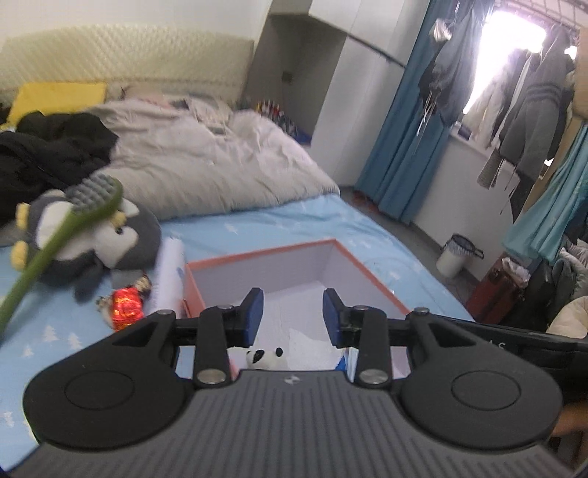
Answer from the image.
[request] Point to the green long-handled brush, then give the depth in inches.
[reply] x=74, y=217, 15 inches
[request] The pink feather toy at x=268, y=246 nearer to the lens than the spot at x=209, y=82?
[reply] I don't see the pink feather toy anywhere in the frame.
